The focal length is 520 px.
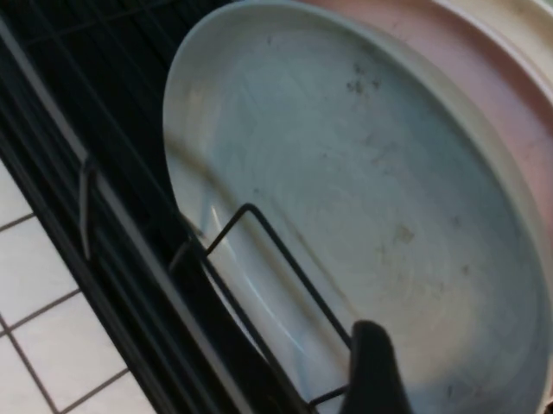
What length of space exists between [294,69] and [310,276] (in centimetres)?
9.9

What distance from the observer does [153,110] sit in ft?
1.106

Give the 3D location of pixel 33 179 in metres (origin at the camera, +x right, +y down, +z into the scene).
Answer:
(-0.137, -0.019, 0.306)

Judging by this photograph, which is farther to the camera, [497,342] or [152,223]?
[152,223]

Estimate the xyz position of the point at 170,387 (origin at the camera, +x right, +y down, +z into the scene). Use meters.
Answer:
(-0.053, 0.094, 0.283)

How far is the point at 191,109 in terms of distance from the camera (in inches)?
9.30

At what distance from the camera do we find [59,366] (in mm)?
284

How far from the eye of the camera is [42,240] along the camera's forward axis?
0.308 meters

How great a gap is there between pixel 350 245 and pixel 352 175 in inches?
1.34

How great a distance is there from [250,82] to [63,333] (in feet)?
0.583

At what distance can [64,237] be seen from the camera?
302mm

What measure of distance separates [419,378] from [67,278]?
20.1cm

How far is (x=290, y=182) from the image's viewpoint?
228 millimetres

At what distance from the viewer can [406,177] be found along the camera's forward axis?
0.602ft

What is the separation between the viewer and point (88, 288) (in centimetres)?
29.8

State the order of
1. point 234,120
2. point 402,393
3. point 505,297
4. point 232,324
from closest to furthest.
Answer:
point 402,393 → point 505,297 → point 234,120 → point 232,324

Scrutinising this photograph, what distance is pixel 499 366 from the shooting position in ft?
0.619

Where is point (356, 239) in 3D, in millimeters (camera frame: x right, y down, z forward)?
(36, 11, 216)

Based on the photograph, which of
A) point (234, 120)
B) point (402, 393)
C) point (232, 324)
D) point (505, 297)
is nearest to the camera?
point (402, 393)

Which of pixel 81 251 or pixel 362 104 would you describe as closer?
pixel 362 104

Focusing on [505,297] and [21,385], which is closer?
[505,297]

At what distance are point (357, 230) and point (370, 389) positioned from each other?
132mm

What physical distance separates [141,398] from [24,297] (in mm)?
85
